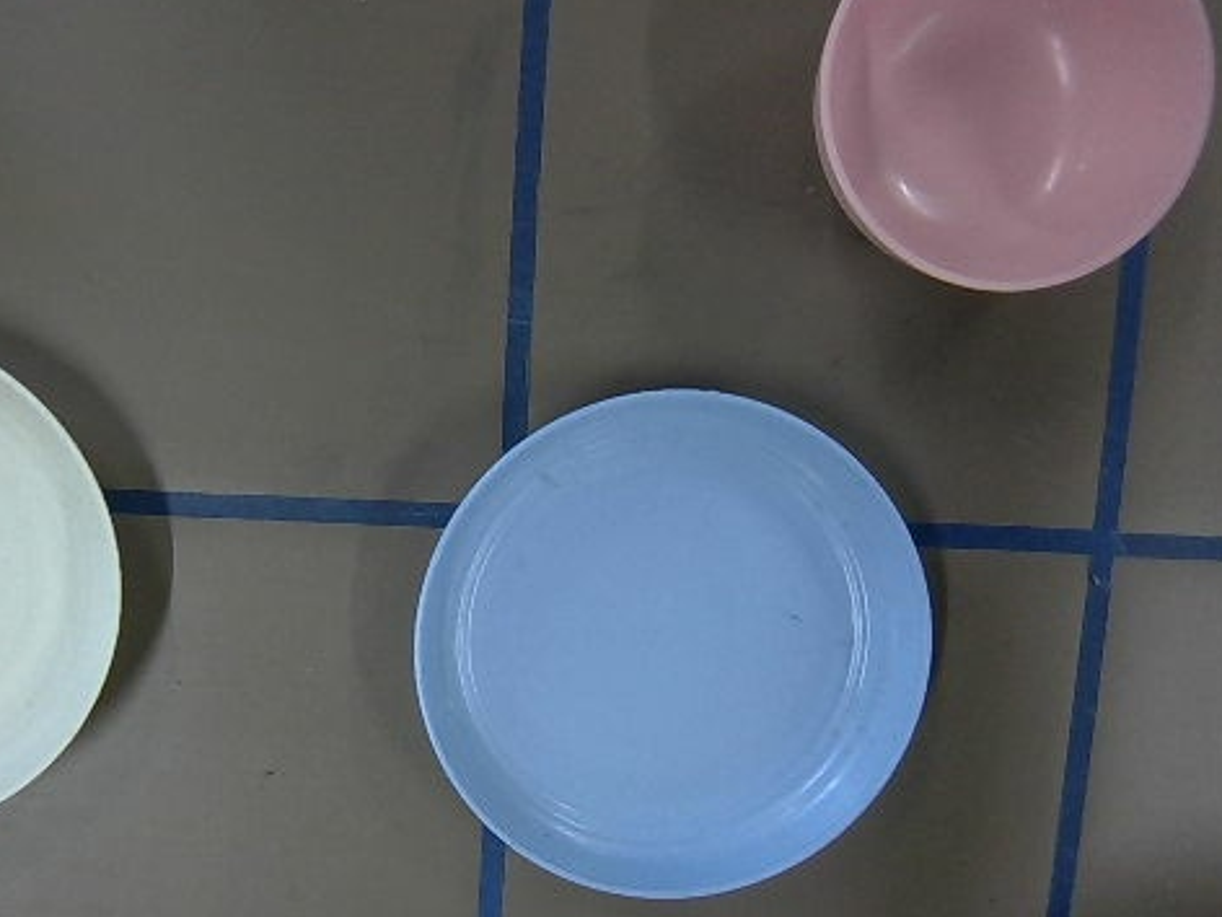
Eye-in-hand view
Do you know how wide the blue plate near (674, 648) is, in centimeters? About 20.1 cm
Looking at this photo, what's the depth of the blue plate near (674, 648), in centimeters? About 48.9 cm
